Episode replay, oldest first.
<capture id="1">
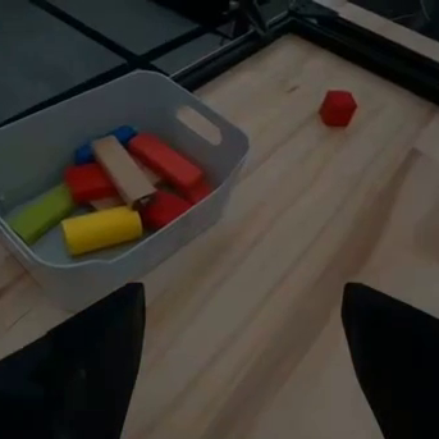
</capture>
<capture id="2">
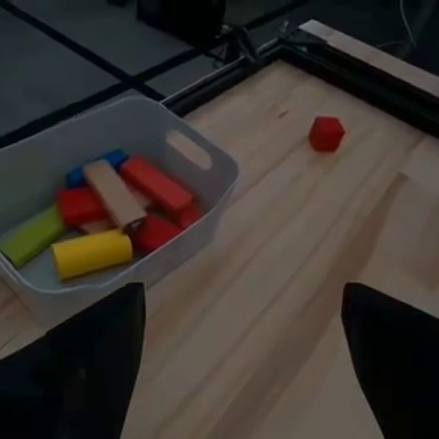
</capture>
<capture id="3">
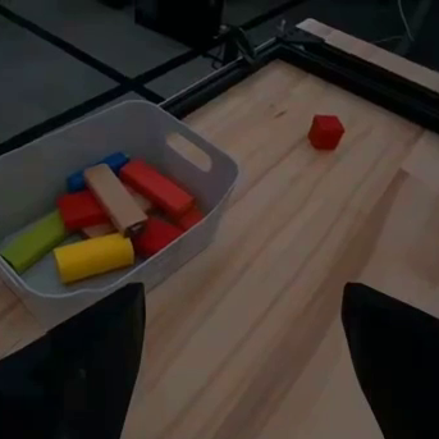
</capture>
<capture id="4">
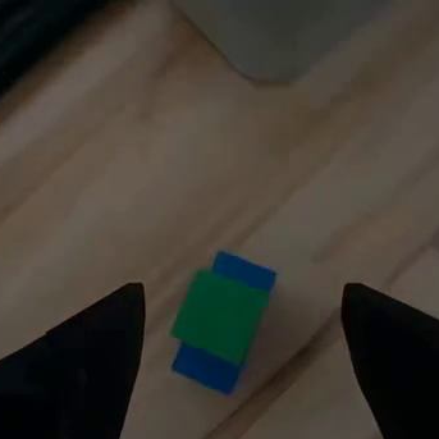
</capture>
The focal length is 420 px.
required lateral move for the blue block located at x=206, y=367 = left
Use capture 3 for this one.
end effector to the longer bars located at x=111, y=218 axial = 23.5 centimetres
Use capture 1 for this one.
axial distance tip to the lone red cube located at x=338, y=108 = 40.9 centimetres
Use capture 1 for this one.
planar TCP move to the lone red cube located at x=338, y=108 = right: 13.8 centimetres; up: 3.0 centimetres
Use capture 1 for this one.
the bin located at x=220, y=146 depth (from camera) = 36.5 centimetres
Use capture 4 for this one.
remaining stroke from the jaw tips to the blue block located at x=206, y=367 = 6.4 centimetres
